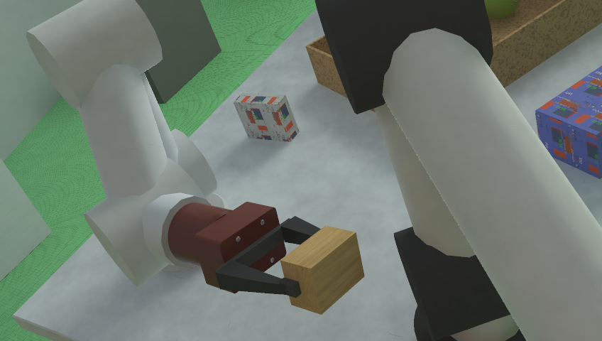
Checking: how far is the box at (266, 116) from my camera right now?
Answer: About 109.6 cm
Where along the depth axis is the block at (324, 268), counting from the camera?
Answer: About 58.8 cm
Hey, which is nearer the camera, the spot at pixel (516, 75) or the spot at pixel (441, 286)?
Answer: The spot at pixel (441, 286)
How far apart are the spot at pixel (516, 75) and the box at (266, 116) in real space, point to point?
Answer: About 38.6 cm
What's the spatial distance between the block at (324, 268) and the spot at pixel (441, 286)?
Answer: About 10.3 cm
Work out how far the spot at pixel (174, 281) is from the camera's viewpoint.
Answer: About 92.3 cm
